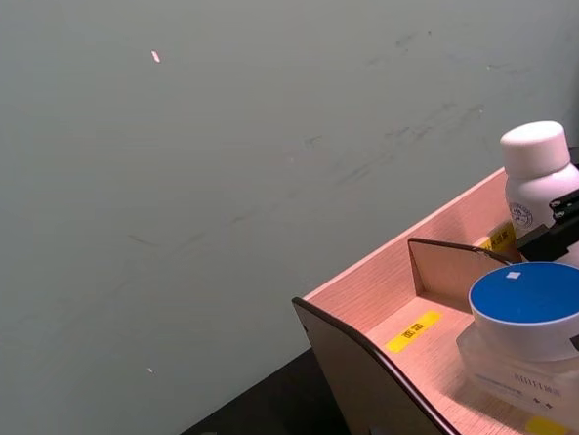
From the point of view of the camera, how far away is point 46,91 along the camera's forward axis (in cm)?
32.1

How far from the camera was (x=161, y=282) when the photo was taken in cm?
39.3

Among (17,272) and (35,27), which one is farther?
(17,272)

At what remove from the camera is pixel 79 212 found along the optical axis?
351 mm

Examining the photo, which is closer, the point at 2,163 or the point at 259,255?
the point at 2,163

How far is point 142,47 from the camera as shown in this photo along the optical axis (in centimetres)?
33.9

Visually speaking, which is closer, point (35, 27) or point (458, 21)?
point (35, 27)

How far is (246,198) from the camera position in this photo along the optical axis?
0.405m

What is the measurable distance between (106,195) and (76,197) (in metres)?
0.026

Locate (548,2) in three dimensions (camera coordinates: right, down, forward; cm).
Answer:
(33.5, -27.8, 49.1)

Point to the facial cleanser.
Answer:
(536, 174)

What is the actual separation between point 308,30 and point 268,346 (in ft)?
1.150

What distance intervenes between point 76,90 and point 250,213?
197 millimetres

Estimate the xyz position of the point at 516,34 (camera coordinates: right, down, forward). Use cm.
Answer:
(29.1, -23.3, 48.4)

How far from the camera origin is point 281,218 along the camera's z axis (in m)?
0.424

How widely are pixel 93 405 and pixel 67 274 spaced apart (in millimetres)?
144

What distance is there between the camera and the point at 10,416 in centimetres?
37.0

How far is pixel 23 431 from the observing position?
0.377 meters
